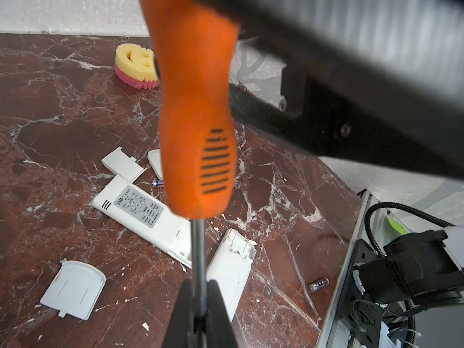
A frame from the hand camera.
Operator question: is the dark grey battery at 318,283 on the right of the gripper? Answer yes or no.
Yes
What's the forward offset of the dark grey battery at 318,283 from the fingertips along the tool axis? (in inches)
7.0
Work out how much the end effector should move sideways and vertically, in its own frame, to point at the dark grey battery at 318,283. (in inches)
7.6 to the right, then 9.1 down
